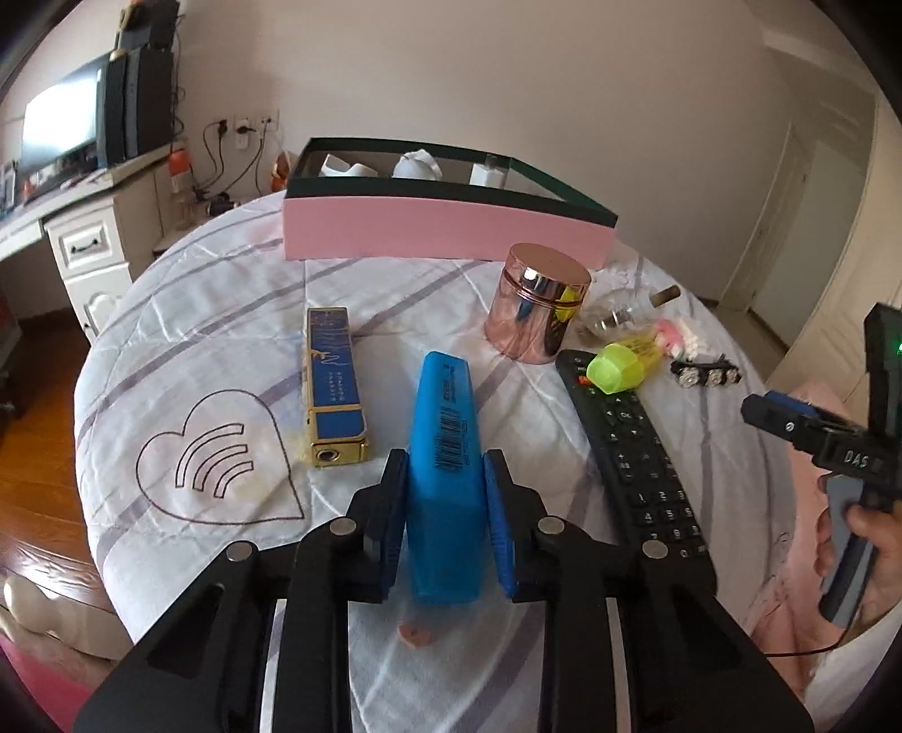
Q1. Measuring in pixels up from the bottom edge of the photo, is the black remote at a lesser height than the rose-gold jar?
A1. yes

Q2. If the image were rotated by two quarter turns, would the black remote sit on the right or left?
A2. left

